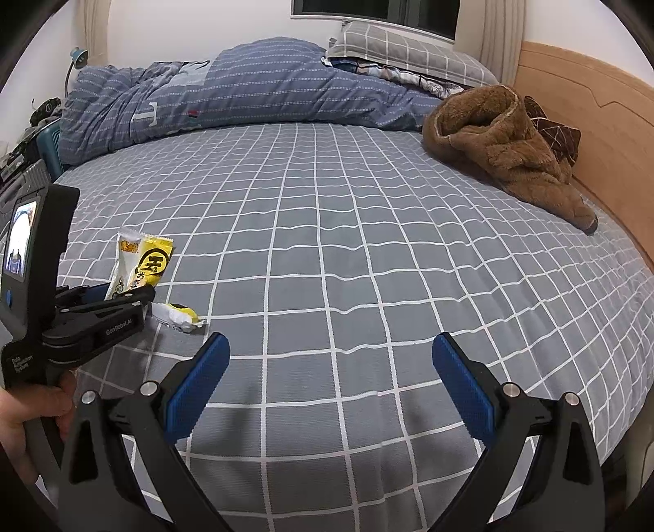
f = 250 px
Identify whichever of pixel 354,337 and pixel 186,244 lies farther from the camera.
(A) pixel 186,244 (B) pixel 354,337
A
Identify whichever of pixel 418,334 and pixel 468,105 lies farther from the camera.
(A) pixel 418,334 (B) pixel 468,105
B
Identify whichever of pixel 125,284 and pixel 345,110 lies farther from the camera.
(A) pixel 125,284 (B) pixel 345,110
B
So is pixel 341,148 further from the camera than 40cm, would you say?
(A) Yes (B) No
A
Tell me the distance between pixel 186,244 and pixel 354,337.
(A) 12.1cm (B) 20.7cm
B
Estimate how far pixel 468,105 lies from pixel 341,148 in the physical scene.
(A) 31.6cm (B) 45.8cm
A
